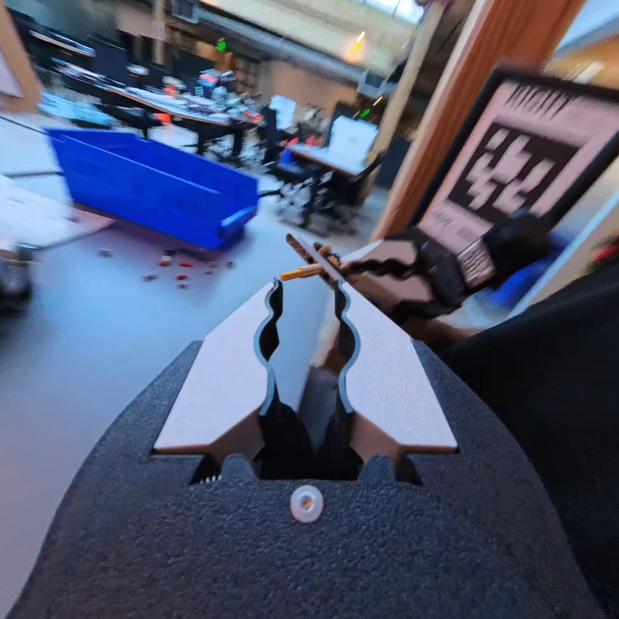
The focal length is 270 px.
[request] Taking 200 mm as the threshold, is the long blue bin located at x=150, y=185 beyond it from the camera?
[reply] Yes
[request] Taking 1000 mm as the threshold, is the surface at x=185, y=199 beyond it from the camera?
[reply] No
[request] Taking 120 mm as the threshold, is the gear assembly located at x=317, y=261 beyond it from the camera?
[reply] Yes
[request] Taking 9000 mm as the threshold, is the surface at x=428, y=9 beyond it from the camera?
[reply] No
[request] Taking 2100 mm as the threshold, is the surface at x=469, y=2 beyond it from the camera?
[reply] Yes
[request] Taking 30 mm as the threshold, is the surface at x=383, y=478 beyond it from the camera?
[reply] Yes
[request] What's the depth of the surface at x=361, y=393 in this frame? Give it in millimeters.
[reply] 75 mm
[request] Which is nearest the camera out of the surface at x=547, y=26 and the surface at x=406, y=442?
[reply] The surface at x=406, y=442
